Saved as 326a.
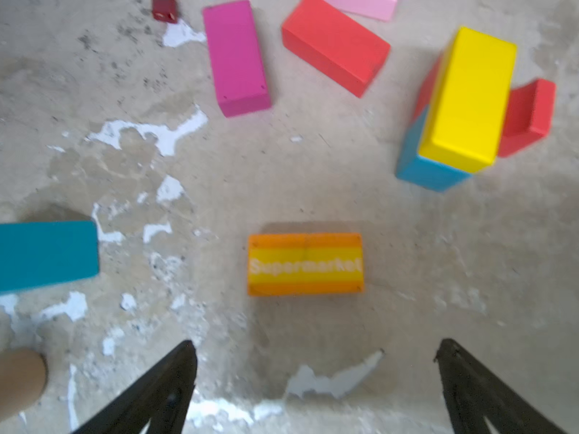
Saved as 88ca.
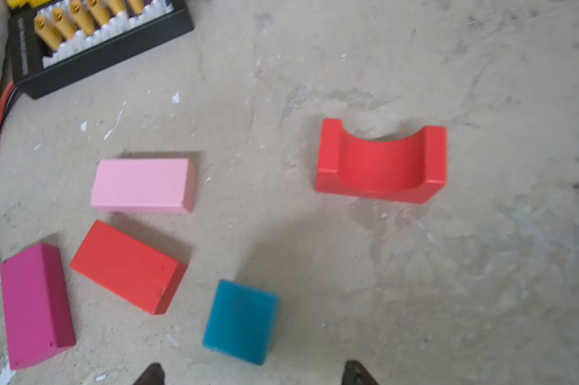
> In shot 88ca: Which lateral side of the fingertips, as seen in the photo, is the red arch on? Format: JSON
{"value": "right"}
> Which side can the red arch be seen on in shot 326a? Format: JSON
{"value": "right"}
